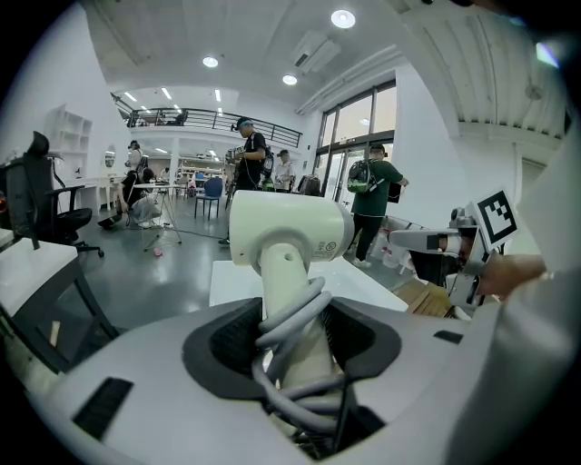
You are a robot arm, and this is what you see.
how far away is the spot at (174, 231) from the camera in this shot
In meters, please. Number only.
1.524
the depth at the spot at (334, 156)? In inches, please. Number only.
163.8
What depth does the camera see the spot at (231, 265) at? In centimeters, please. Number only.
44.4
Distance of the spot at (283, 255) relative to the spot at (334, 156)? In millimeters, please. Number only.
5019
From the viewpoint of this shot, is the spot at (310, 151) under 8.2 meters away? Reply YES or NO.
YES
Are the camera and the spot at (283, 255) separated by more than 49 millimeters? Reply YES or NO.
YES
